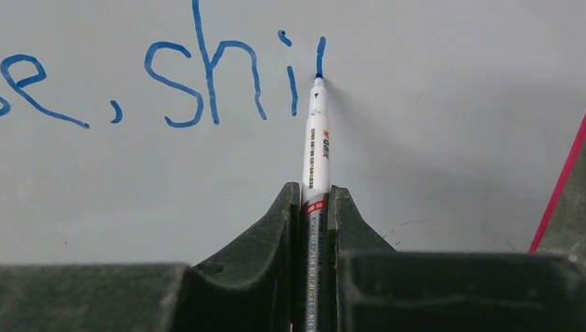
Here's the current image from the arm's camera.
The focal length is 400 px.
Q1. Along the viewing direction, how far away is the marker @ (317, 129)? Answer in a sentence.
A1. The depth at the marker @ (317, 129) is 16.3 cm.

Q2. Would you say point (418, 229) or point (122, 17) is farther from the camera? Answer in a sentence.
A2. For point (418, 229) versus point (122, 17), the deeper object is point (418, 229).

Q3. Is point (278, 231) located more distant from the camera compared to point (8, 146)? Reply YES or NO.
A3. NO

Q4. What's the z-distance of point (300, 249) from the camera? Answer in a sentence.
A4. Measured from the camera, point (300, 249) is 11.9 cm away.

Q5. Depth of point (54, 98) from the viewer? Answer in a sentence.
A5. In camera coordinates, point (54, 98) has a depth of 19.6 cm.

